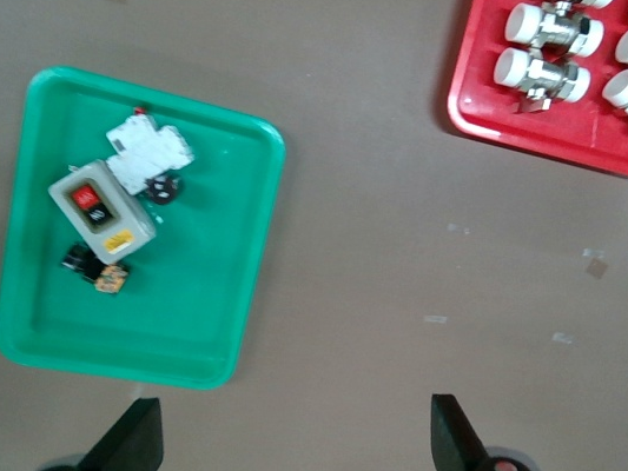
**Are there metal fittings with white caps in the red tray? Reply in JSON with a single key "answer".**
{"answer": "yes"}

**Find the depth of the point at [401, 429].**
0.650 metres

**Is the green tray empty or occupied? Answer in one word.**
Occupied

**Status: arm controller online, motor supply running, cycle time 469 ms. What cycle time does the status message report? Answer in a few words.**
469 ms

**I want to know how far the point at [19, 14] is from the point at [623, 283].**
0.824 metres

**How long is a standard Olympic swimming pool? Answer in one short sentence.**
An Olympic swimming pool is 50 metres long.

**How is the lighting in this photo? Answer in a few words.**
Fairly even, with soft shadows

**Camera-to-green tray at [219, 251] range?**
0.545 metres

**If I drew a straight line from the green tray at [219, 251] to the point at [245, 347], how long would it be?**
0.132 metres

